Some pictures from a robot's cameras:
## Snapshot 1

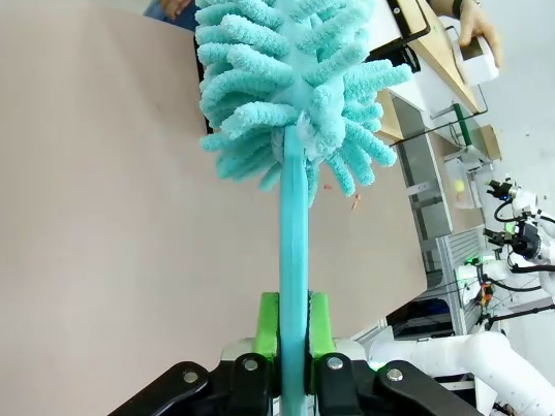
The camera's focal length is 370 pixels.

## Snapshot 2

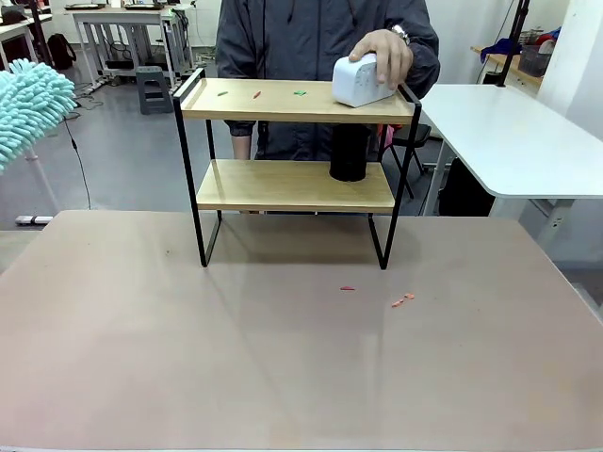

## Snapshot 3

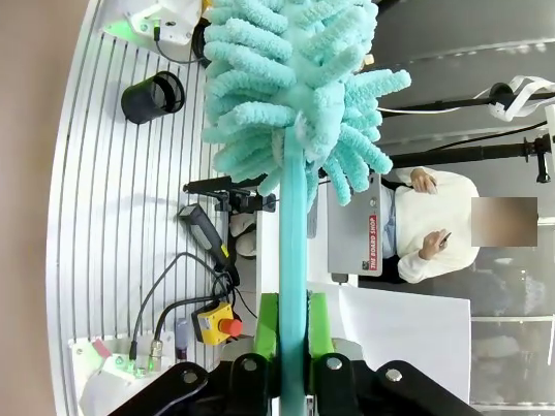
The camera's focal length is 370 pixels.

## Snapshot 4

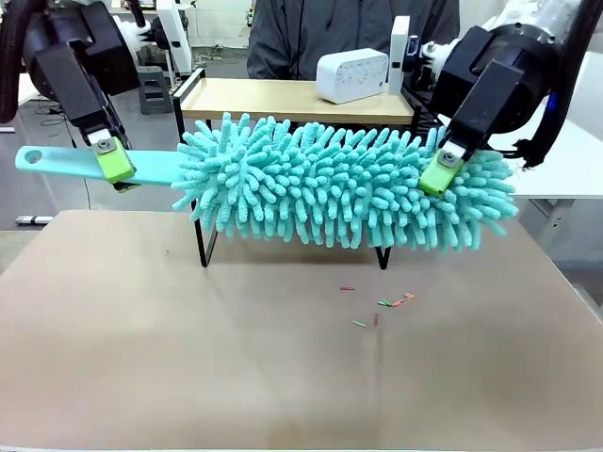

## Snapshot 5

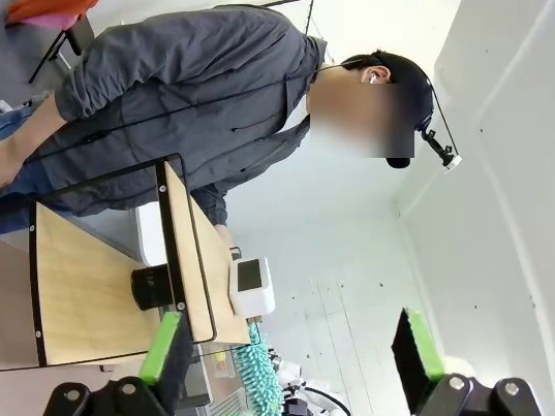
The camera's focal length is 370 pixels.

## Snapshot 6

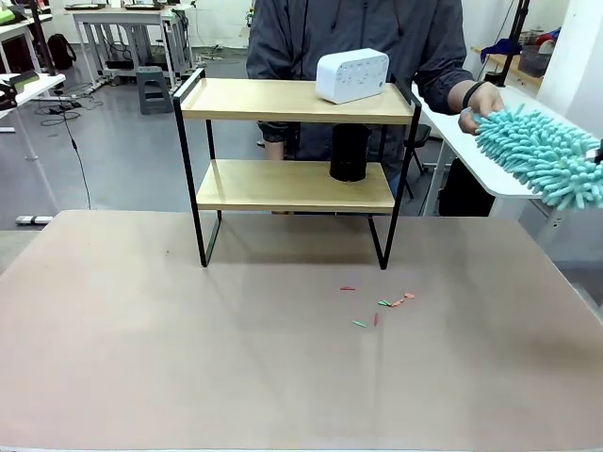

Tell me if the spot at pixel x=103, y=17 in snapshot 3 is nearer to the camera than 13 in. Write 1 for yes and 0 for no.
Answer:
0
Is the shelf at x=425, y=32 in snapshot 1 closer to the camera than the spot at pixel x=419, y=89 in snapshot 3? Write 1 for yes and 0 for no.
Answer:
1
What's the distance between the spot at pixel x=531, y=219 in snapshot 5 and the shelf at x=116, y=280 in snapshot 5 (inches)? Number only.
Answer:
81.5
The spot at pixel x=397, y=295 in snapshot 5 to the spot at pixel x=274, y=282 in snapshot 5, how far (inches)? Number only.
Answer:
48.8
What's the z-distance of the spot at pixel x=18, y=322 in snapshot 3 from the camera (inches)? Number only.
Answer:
14.4
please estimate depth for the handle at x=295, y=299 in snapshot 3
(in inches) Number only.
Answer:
4.8
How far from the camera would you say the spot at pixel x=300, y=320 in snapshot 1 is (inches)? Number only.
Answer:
4.6
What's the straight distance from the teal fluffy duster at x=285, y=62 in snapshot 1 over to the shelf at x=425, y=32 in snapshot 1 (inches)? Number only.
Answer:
12.3
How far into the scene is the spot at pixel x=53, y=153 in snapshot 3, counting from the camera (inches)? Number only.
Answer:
16.7
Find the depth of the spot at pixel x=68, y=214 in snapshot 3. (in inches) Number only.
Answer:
22.7
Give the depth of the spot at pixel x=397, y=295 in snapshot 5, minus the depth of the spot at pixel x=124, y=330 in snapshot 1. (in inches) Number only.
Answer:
123.2
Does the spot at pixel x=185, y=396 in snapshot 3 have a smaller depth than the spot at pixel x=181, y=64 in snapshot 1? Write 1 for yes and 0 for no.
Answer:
1
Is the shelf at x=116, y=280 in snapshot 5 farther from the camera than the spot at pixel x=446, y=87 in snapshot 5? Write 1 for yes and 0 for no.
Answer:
0
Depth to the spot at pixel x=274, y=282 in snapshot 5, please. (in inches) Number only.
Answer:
146.2
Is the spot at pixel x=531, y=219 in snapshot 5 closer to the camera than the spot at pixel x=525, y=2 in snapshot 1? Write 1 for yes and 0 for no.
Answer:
1
